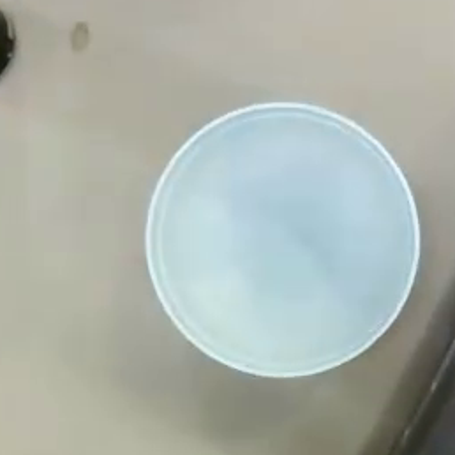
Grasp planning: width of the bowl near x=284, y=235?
11.2 centimetres
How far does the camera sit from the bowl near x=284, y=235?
29.9 centimetres
